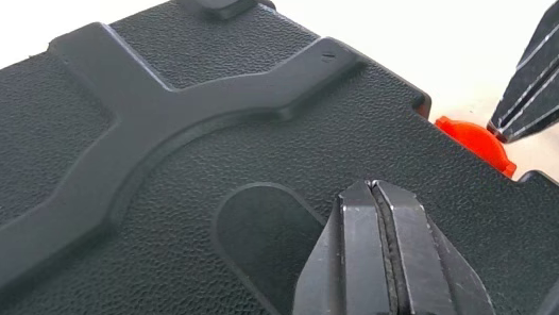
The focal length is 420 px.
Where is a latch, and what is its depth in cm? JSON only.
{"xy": [470, 136], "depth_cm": 12.6}
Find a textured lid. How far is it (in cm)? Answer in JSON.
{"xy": [157, 195], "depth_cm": 10.5}
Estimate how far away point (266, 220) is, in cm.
10.4
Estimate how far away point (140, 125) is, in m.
0.114
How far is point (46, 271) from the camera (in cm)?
9.2
